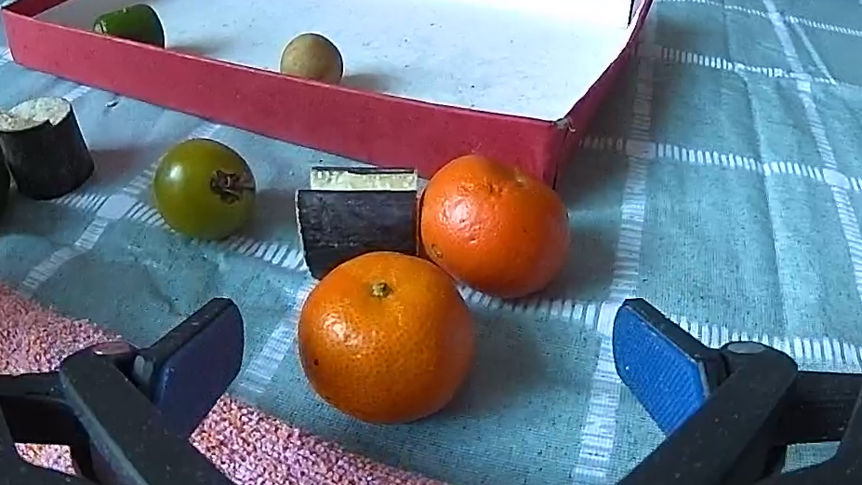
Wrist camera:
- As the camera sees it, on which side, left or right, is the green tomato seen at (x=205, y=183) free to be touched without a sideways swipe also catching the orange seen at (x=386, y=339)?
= left
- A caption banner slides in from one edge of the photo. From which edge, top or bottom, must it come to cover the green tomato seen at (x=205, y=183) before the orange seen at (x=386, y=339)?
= top
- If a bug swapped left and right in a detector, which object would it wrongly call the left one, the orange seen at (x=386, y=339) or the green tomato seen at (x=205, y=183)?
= the orange
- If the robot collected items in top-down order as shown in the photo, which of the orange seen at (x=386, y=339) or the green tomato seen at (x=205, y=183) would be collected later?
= the orange
